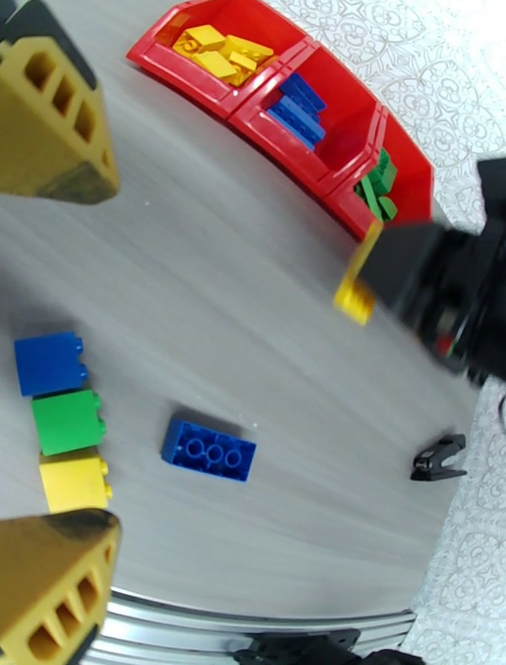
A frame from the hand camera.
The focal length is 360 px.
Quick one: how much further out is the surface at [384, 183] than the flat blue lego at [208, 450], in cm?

It's 14.9cm deeper.

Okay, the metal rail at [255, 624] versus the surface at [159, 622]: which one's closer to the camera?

The surface at [159, 622] is nearer the lens.

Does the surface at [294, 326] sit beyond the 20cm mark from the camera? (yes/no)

Yes

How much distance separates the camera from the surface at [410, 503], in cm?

41.0cm, roughly.

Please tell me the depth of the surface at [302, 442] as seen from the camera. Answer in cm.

Roughly 30.8cm.

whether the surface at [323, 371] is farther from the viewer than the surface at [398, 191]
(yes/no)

No

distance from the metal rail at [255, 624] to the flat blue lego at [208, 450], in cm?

roughly 20.9cm

